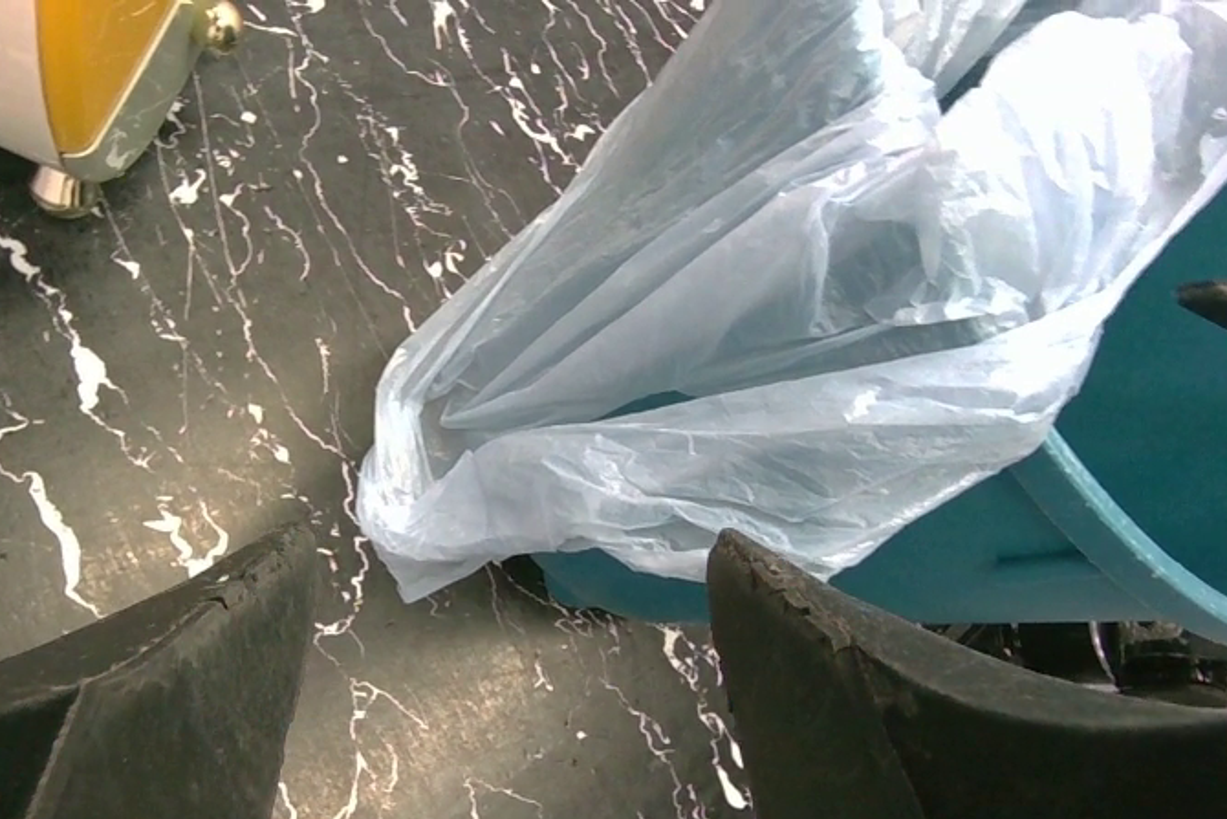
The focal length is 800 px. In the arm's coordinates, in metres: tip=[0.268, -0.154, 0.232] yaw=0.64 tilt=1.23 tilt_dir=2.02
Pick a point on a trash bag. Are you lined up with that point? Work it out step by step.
Trash bag: pixel (771, 339)
Where the gripper would land if lowered straight down: (266, 628)
Gap right in the picture ≈ 0.045 m
Gap up in the picture ≈ 0.041 m
Picture right, in the arm's axes = (cos(yaw), sin(yaw)) = (cos(0.64), sin(0.64)) = (0.802, 0.597)
Picture up, in the arm's axes = (-sin(yaw), cos(yaw)) = (-0.597, 0.802)
Move = gap right · picture right + gap up · picture up = 0.045 · (0.802, 0.597) + 0.041 · (-0.597, 0.802) = (0.012, 0.060) m
Target = tip + move = (0.268, -0.154) + (0.012, 0.060) = (0.280, -0.094) m
Distance to move = √(0.012² + 0.060²) = 0.061 m
Lined up (within 0.02 m)? 0.061 ≥ 0.02, so no
